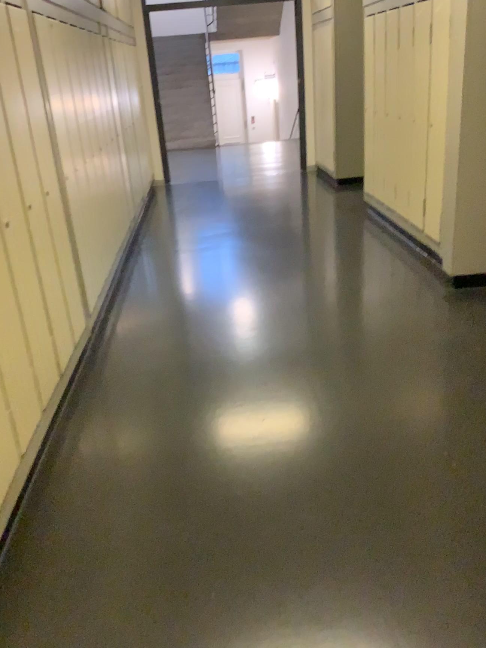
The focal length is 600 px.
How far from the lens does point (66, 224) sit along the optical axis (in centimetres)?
313

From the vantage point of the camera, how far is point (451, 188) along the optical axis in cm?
368

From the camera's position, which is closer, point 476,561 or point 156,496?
point 476,561

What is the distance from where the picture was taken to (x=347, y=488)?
2204mm

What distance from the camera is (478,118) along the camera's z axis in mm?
3479

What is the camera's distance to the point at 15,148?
7.82 ft

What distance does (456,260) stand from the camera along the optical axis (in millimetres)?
3803

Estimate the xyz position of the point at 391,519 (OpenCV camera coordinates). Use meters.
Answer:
(0.51, 0.66, 2.04)

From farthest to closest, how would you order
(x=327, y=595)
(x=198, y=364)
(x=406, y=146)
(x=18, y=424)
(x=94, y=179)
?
(x=406, y=146), (x=94, y=179), (x=198, y=364), (x=18, y=424), (x=327, y=595)

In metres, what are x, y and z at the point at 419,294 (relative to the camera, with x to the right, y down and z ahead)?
(1.15, -0.19, 3.88)

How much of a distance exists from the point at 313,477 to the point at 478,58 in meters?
2.58

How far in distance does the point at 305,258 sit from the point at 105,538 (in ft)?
10.3

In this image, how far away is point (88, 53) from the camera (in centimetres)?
418

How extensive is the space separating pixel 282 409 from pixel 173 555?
3.09 feet

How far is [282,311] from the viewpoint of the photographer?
3.82 m

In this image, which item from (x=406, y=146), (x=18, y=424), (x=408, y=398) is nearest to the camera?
(x=18, y=424)

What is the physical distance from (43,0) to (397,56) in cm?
278

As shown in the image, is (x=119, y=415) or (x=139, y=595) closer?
(x=139, y=595)

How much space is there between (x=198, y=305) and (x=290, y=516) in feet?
7.00

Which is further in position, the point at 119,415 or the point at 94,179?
the point at 94,179

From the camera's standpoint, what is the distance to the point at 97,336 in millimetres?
3612

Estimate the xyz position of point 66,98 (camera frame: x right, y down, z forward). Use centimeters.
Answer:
(-101, -129, 339)

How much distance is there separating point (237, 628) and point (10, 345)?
1.22 meters
